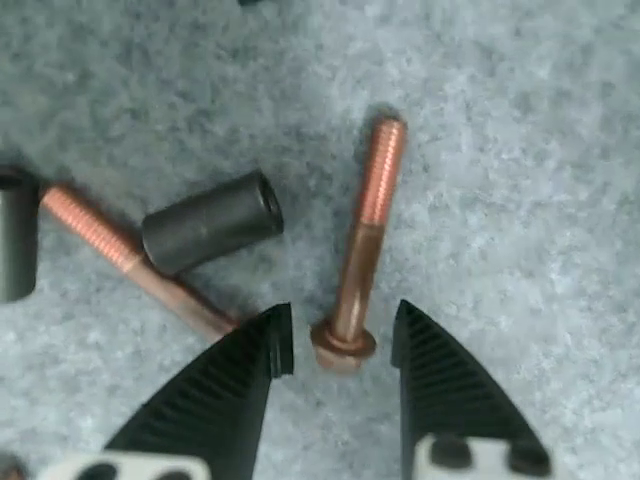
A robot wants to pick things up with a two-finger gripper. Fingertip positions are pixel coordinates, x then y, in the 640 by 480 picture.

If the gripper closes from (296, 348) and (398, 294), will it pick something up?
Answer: Yes

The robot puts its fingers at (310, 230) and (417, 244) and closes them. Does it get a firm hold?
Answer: Yes

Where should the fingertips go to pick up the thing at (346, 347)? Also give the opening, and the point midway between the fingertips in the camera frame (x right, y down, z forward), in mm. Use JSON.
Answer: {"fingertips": [[308, 233], [415, 258]], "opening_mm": 33, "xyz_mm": [13, 2, 134]}

